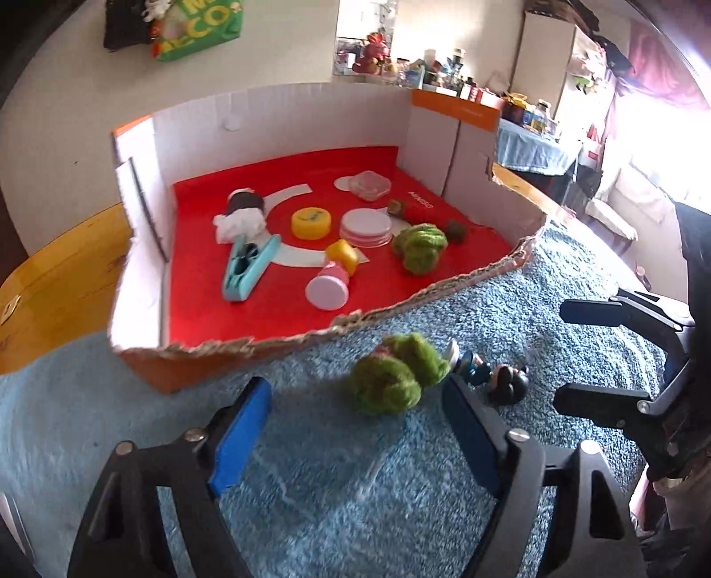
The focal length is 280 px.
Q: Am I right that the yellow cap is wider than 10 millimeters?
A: Yep
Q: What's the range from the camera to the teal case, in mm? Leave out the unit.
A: 152
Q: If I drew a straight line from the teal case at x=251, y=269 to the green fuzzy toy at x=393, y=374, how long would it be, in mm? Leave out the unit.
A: 102
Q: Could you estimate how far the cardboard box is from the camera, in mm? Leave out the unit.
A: 82
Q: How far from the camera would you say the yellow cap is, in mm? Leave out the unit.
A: 188
